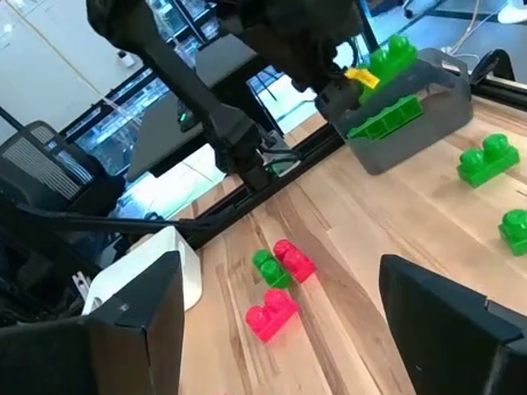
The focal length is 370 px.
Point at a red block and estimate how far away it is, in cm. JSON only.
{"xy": [268, 317], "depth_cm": 47.0}
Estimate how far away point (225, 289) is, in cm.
59.0
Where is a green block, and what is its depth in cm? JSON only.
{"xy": [397, 114], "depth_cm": 53.7}
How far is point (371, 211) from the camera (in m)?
0.534
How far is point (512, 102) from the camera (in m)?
0.516
